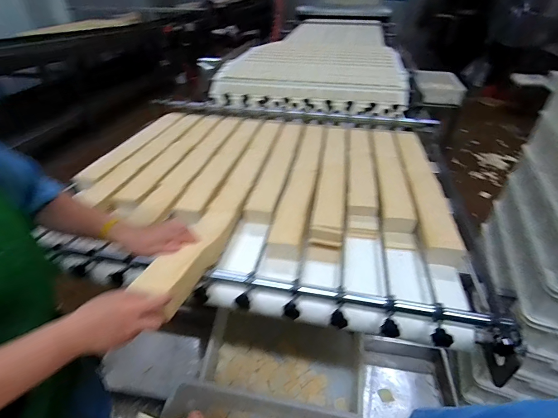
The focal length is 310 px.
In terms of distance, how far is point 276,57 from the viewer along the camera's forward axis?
2.053 meters

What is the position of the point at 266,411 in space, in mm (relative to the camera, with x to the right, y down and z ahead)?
(-46, 720, 1105)

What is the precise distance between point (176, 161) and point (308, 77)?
1.277 meters

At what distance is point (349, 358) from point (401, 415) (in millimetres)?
303

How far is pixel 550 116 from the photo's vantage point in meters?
1.089

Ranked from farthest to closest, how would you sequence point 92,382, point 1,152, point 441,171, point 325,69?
point 325,69, point 441,171, point 92,382, point 1,152

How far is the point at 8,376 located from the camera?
37.0cm

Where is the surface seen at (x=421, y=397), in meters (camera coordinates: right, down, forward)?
(0.633, 0.835, 1.378)

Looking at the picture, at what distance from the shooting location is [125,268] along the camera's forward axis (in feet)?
2.284

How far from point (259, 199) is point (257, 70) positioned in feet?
4.822

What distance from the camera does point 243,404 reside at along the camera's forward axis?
3.766ft

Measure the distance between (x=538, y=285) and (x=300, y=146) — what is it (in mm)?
835

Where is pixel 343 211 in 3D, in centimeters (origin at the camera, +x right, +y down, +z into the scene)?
(17.3, 0.7, 83.3)

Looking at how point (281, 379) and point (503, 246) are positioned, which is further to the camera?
point (281, 379)

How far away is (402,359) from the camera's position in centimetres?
148.7

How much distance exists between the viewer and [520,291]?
102.1cm

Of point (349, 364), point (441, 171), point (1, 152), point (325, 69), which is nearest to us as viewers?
point (1, 152)

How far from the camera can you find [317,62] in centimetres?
197.5

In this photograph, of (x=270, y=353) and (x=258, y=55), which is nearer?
(x=270, y=353)

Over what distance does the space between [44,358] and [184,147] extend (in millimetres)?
818

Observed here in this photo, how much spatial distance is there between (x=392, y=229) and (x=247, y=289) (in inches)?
16.02

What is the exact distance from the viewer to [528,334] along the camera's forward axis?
3.224 feet

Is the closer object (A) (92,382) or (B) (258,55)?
(A) (92,382)
